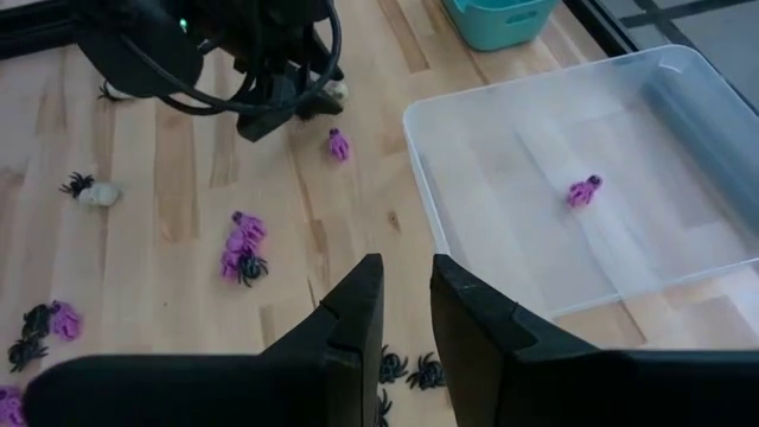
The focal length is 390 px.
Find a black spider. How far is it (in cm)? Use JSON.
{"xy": [428, 377], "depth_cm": 27.7}
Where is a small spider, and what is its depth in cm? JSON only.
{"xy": [36, 330], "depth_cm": 31.5}
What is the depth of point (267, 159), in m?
0.380
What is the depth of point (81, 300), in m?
0.327
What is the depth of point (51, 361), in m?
0.305
